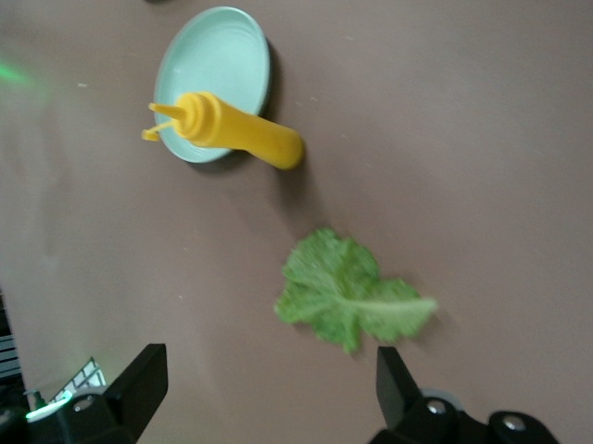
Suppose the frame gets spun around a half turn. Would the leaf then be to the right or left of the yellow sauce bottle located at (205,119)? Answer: left
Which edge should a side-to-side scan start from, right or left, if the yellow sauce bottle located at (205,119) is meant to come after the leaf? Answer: right
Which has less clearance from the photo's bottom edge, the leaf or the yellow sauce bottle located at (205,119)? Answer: the leaf
